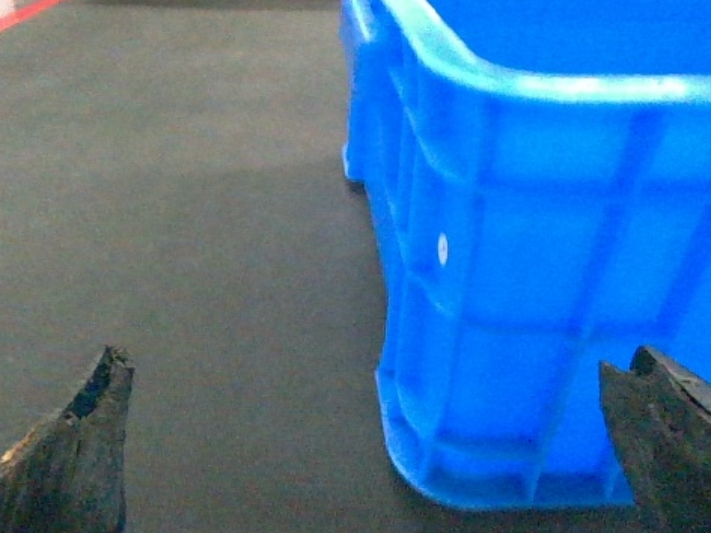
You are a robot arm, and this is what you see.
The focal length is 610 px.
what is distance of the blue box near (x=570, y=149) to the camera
146 millimetres.
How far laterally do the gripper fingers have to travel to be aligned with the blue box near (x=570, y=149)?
51 millimetres right.
